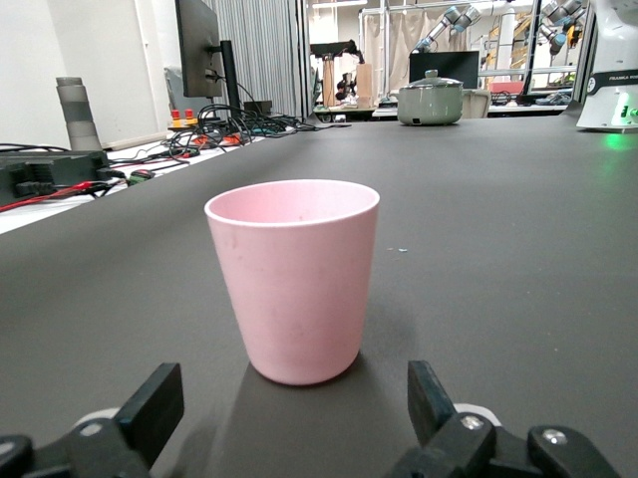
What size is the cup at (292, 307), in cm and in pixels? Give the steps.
True span ≈ 10.0 cm
Endpoints: (292, 180), (292, 384)
Span in the image = 384 − 180 = 204 px
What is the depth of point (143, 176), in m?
0.687
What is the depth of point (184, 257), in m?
0.332
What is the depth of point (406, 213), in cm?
41.9
